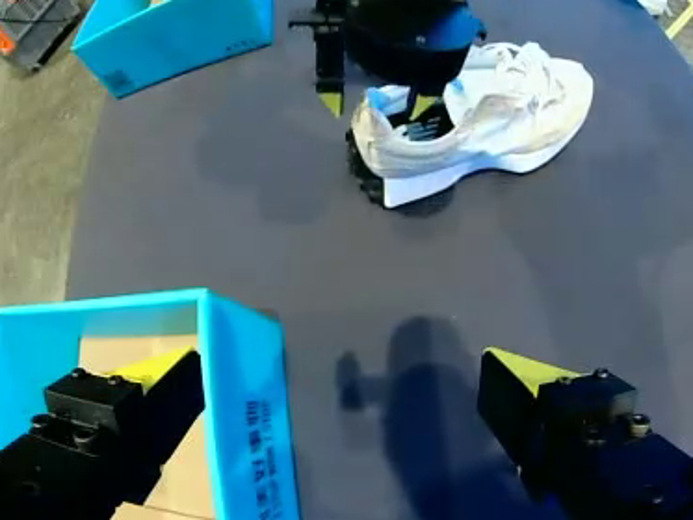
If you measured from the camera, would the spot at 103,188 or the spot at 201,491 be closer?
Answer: spot at 201,491
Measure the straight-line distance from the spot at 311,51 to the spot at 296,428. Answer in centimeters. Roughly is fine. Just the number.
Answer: 48
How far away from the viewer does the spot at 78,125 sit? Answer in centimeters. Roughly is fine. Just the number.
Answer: 176
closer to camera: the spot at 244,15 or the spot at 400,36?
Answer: spot at 400,36
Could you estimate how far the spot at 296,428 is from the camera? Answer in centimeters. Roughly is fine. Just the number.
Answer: 36
